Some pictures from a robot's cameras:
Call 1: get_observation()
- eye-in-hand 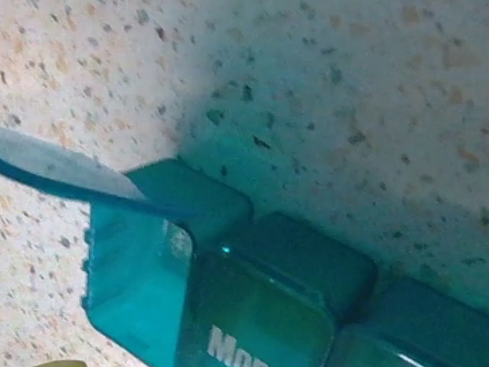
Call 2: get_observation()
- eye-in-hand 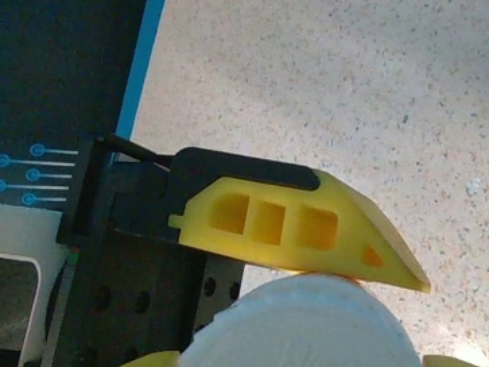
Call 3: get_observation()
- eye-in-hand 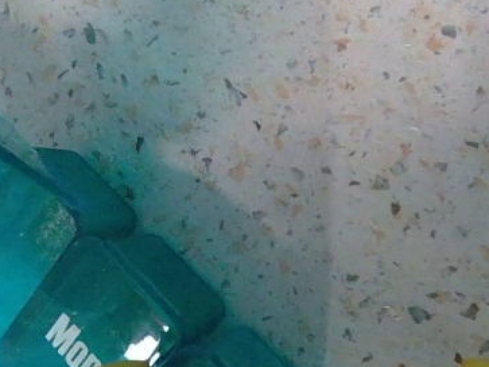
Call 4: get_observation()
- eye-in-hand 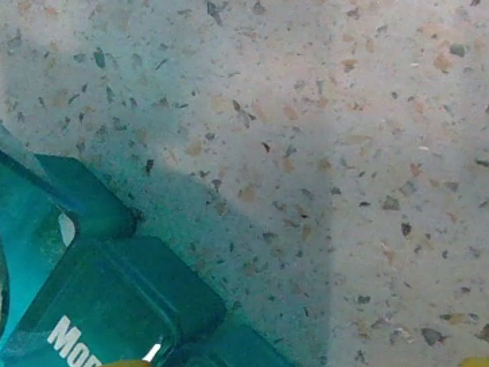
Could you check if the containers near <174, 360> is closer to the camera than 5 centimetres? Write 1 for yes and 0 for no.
0

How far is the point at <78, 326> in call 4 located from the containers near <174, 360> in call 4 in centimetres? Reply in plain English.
About 2.0 centimetres, straight-line.

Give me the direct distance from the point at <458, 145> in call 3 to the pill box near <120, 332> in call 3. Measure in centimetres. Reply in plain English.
approx 7.3 centimetres

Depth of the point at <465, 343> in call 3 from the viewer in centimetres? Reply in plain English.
Its depth is about 9.7 centimetres.

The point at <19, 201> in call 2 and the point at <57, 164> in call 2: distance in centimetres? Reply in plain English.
Somewhere around 7.1 centimetres.

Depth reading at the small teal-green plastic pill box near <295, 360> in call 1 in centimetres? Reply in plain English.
8.9 centimetres or so.

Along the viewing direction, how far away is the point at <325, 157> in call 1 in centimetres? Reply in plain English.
Around 10.0 centimetres.

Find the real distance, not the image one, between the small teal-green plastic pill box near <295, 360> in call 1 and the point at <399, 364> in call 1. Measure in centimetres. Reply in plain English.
Somewhere around 1.8 centimetres.

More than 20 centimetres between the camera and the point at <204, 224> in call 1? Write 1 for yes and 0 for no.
0

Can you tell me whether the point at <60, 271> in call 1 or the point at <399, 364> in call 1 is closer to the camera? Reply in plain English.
The point at <399, 364> in call 1.

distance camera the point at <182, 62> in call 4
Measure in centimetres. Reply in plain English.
12.1 centimetres or so.

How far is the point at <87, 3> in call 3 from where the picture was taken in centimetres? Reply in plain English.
It's roughly 13.0 centimetres from the lens.

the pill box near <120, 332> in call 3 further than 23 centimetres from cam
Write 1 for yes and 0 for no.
0

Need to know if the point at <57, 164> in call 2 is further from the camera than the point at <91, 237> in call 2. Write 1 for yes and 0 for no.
1

